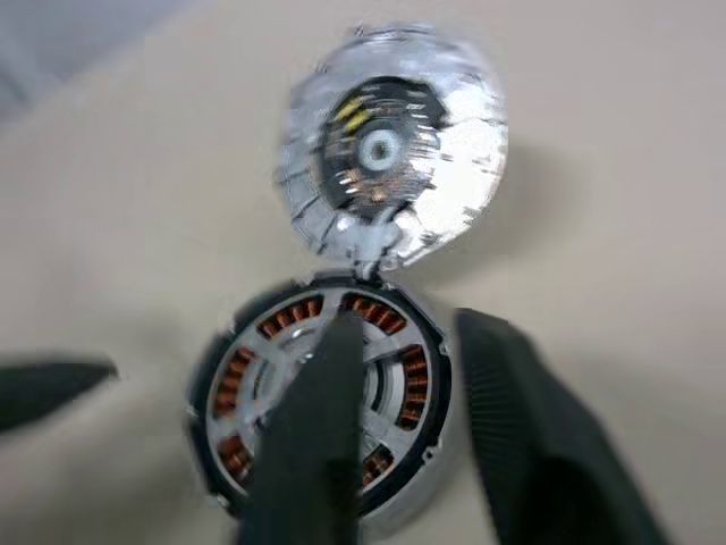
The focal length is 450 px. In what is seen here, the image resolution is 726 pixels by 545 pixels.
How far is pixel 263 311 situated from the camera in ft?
0.559

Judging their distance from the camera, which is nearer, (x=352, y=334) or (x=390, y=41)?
(x=352, y=334)

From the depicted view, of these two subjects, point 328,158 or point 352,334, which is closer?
point 352,334

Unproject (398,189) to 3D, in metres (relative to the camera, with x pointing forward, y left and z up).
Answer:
(0.162, -0.014, 0.030)

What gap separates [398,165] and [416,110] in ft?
0.065

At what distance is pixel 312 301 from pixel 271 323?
1.7 cm

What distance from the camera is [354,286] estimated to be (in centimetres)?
16.5

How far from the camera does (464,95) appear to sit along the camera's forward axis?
0.148 metres

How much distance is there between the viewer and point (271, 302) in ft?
0.563

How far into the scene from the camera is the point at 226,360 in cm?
16.3

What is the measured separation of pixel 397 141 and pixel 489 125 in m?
0.034

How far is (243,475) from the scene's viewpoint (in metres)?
0.137

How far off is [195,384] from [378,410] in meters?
0.067

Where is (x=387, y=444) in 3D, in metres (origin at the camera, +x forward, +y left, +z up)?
(0.129, -0.008, -0.050)

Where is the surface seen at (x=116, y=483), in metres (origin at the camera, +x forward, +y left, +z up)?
(0.166, 0.091, -0.079)

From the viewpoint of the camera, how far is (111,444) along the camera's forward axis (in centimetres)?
17.4

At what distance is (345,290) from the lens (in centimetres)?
16.5

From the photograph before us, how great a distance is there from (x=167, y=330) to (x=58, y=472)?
68 mm

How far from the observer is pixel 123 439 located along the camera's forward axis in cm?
17.5
